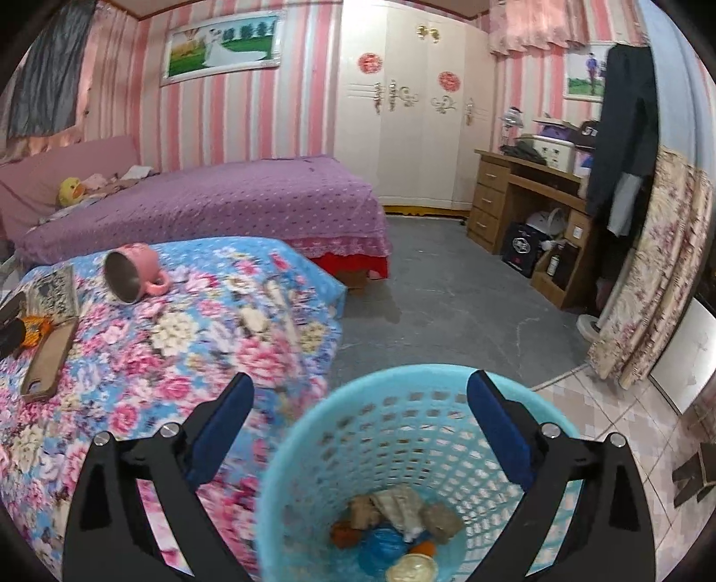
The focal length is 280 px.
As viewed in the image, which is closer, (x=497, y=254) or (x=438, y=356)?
(x=438, y=356)

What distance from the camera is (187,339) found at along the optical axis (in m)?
0.23

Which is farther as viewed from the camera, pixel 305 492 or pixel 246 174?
pixel 246 174

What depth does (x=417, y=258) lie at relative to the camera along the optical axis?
5.489 ft

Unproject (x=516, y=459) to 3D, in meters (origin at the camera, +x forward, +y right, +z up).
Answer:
(0.064, 0.049, -0.051)

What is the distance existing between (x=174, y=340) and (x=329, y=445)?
0.18 metres

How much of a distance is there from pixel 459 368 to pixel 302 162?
6.269 ft

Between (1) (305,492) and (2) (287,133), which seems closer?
(1) (305,492)

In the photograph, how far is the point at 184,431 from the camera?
6.5 centimetres

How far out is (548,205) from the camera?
148.0 cm

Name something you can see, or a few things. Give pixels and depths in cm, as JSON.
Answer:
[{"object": "light blue plastic basket", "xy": [403, 430], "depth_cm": 24.9}, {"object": "wooden desk", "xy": [528, 202], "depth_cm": 161.2}]

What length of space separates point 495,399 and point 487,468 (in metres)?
0.23

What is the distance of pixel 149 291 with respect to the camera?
28.5 cm

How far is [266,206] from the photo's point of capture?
2.985 ft

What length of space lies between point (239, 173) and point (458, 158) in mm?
1977

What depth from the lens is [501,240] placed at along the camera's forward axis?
1.79m

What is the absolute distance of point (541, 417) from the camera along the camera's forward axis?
0.593ft

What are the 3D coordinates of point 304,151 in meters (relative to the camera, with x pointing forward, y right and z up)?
(2.549, -0.566, 1.467)
